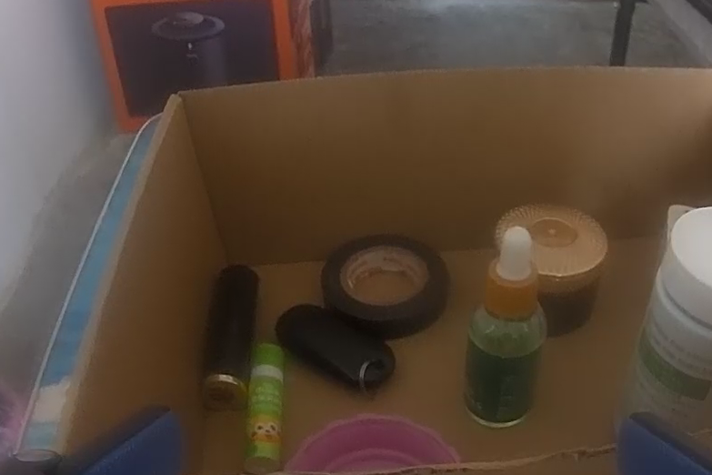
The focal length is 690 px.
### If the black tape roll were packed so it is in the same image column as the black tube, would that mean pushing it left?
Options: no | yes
yes

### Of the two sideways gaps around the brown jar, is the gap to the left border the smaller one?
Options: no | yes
no

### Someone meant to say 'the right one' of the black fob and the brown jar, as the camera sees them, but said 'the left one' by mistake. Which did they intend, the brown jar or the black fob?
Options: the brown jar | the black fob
the brown jar

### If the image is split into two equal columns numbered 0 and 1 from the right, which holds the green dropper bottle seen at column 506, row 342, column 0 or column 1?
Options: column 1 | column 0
column 0

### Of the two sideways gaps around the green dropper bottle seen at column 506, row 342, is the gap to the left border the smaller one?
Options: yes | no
no

